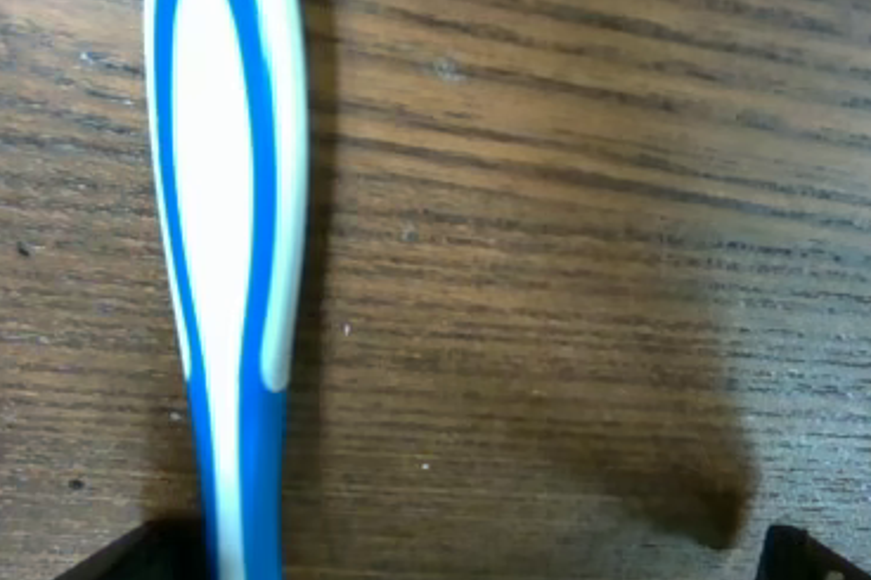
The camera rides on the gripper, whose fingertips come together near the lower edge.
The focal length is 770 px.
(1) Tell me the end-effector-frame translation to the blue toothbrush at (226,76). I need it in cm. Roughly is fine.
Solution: To bring the fingertips to the blue toothbrush at (226,76), the gripper must move 2 cm to the left, 6 cm up and 0 cm back.
